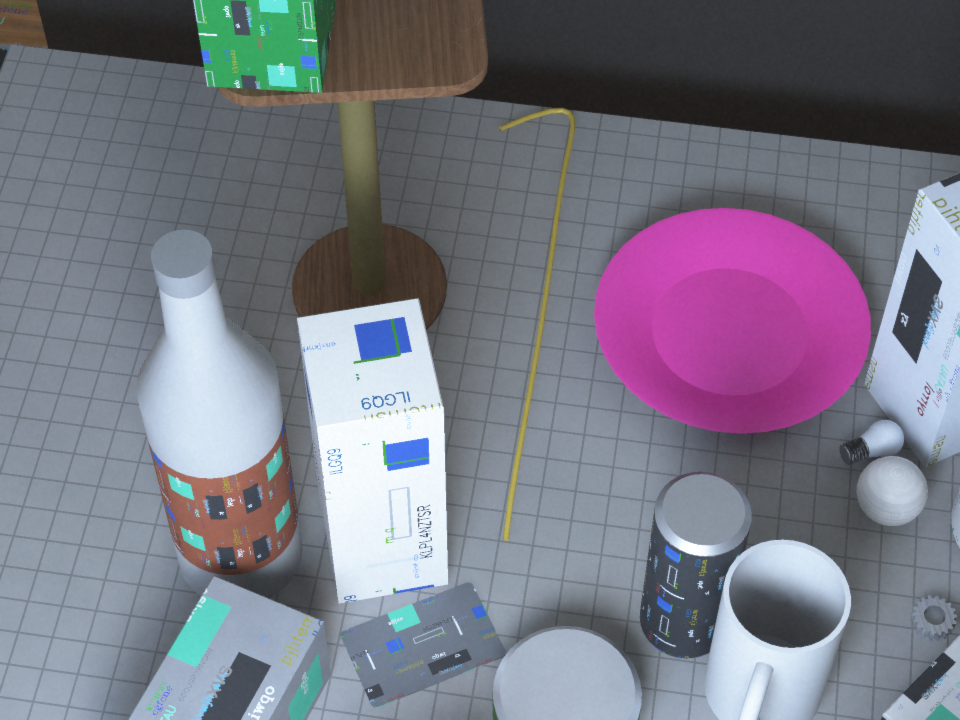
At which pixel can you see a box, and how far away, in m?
(377, 447), 1.100 m

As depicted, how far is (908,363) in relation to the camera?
4.119 feet

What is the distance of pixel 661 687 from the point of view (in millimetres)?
1206

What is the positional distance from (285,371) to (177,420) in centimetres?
25.8

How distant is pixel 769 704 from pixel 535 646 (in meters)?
0.14

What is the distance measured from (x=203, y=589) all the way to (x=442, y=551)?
147 mm

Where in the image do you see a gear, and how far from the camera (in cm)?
(937, 608), 123.0 cm

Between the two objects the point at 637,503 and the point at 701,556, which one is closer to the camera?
the point at 701,556

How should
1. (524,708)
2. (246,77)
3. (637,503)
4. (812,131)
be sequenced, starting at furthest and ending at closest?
(812,131) > (637,503) > (524,708) > (246,77)

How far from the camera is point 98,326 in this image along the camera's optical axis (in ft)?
4.43

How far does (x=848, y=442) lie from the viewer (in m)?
1.28

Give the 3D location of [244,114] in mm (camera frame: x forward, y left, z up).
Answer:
(1455, 167, 174)

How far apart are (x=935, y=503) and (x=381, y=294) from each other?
38.1 centimetres

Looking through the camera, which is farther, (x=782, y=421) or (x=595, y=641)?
(x=782, y=421)

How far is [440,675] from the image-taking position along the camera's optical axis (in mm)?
1209

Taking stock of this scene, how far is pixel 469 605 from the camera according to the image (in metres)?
1.24

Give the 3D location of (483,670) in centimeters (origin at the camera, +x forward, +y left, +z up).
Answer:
(121.2, -0.2, -18.3)

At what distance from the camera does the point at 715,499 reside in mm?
1123

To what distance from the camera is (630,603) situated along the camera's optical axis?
123.7 centimetres
